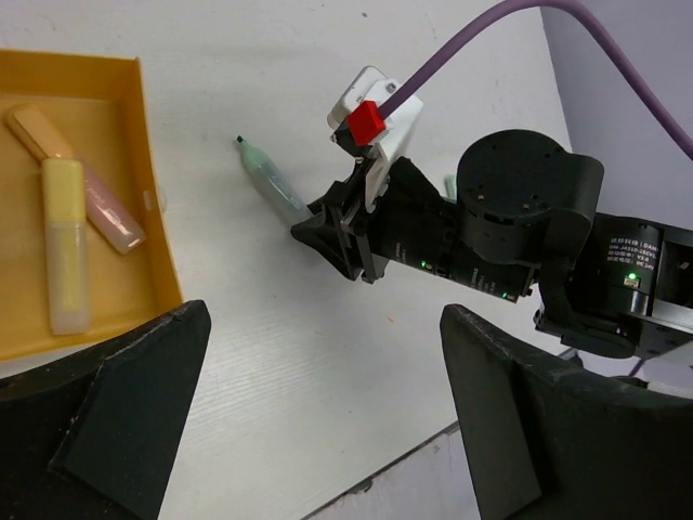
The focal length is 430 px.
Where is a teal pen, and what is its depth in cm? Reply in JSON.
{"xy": [265, 176], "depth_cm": 38.7}
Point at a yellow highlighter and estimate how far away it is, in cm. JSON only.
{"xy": [63, 173], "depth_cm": 27.7}
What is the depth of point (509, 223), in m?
0.215
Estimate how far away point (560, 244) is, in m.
0.229
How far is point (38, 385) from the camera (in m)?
0.076
